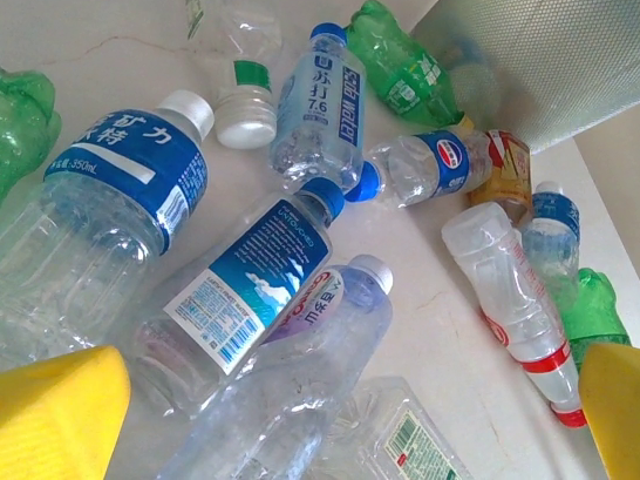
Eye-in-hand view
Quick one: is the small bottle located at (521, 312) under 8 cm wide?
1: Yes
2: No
1
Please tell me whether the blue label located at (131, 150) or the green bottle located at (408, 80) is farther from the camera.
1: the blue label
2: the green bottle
2
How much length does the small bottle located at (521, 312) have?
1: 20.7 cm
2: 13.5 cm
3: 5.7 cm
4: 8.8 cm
1
